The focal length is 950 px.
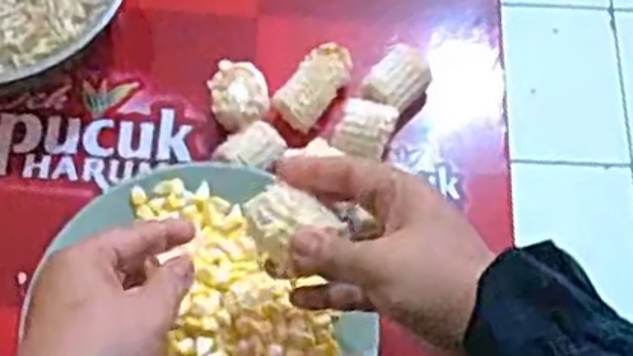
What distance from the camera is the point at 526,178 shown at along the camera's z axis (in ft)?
5.19

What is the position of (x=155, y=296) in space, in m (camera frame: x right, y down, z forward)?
(-0.075, 0.055, 0.441)

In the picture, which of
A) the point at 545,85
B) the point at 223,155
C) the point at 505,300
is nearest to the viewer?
the point at 505,300

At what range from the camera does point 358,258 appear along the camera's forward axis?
45.8 cm

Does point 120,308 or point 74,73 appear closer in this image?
point 120,308

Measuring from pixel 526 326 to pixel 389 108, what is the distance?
0.26 m

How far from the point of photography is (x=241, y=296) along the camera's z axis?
56.5cm

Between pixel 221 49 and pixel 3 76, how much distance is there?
0.15 meters

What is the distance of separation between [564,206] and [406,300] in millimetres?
1164

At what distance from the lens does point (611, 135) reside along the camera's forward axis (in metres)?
1.51

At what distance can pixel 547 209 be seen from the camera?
1563mm

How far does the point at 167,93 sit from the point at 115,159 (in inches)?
2.40

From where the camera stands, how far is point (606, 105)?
1519 mm

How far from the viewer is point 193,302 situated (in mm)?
550

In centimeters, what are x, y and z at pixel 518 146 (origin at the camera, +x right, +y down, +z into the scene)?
(33.7, -5.3, 157.8)

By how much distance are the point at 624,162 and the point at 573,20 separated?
0.809ft

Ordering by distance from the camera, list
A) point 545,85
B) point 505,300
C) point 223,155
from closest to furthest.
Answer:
point 505,300, point 223,155, point 545,85

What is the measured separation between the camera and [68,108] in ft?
2.19

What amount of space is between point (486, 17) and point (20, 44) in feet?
1.13

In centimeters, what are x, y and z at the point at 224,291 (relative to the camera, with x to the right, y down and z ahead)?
(-5.4, 6.7, 55.9)

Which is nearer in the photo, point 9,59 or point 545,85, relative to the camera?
point 9,59

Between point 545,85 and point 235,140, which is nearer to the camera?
point 235,140

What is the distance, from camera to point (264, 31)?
69.6 centimetres
